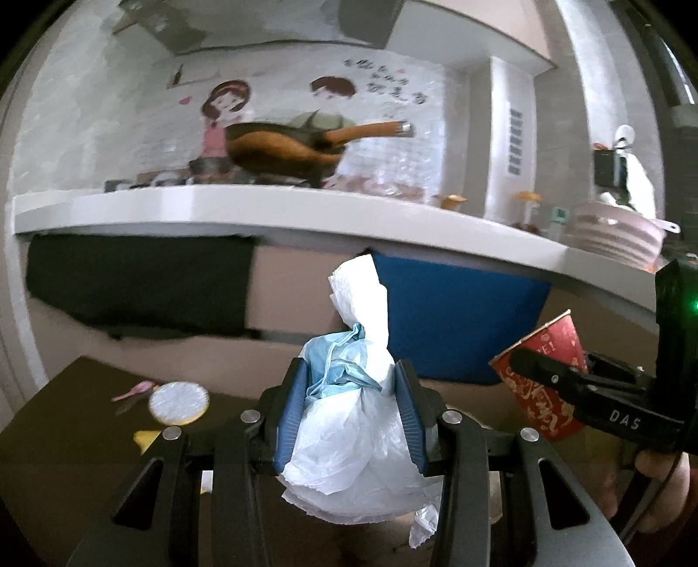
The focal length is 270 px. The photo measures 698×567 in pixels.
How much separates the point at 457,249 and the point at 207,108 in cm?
100.5

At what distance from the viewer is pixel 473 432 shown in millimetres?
62

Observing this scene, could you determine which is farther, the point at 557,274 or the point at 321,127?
the point at 321,127

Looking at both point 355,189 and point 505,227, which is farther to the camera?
point 355,189

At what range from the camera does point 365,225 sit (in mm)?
341

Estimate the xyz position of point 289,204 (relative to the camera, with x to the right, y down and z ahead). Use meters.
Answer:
(-0.078, -0.115, 0.324)

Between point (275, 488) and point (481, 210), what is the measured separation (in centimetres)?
89.0

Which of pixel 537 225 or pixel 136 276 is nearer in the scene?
pixel 136 276

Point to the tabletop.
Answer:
(87, 419)

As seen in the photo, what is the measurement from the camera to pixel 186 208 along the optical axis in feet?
1.015

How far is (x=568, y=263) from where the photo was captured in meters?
0.376

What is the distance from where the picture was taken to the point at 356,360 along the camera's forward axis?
0.367 ft

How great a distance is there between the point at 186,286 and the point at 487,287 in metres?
0.477

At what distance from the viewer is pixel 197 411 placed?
348mm

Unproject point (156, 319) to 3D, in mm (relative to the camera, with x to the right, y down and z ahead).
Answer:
(-316, 40, 354)

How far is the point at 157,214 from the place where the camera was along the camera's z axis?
30.6 cm

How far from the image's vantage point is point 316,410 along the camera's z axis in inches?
3.88

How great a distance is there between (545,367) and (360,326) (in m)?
0.116
